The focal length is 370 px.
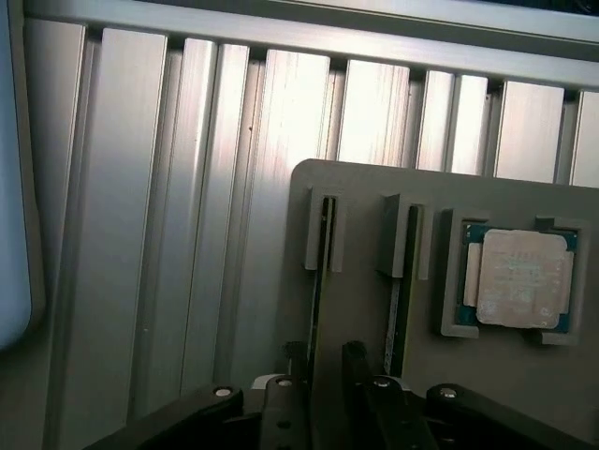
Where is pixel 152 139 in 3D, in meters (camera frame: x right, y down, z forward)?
(-0.072, -0.044, 0.180)

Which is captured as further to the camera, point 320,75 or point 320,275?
point 320,75

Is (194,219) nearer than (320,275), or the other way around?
(320,275)

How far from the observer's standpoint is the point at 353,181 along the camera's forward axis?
0.176m

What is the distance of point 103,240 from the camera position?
7.06 inches

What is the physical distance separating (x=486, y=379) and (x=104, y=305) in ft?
0.622

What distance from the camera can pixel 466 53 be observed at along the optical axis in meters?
0.183

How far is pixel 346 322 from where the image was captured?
6.88 inches

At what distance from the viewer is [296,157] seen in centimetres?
18.1

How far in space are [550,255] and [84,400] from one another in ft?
0.759

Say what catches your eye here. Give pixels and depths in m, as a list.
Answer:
- grey holder [366, 193]: 0.176 m
- ram [321, 272]: 0.158 m
- square processor [521, 278]: 0.163 m
- ribbed aluminium table [141, 234]: 0.180 m

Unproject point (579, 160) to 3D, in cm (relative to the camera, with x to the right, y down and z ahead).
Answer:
(14.3, -3.5, 18.5)

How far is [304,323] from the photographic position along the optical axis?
17.6cm

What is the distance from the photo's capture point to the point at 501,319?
16.4cm

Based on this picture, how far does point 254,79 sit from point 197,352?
0.456 ft

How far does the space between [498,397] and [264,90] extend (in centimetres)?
18.8

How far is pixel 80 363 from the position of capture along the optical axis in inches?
7.08
